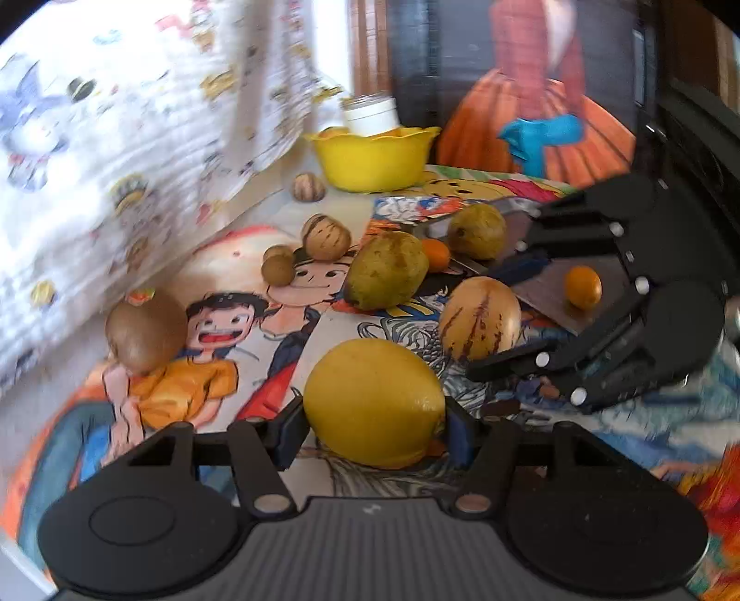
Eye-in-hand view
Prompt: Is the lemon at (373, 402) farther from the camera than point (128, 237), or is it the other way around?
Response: point (128, 237)

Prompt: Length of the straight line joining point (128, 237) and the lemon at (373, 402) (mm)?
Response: 175 millimeters

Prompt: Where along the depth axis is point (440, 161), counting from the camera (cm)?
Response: 83.3 centimeters

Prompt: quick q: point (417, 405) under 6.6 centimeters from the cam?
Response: nope

